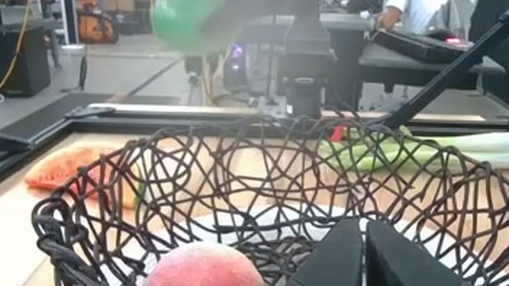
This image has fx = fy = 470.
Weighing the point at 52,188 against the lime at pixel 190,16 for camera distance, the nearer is the lime at pixel 190,16.
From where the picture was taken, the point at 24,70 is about 4150 mm away.
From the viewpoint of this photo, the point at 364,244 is 91 mm away.
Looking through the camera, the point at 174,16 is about 426 mm away.
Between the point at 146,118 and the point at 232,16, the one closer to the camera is the point at 232,16.
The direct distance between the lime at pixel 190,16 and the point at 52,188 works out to 318 mm.
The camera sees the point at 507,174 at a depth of 645 mm.
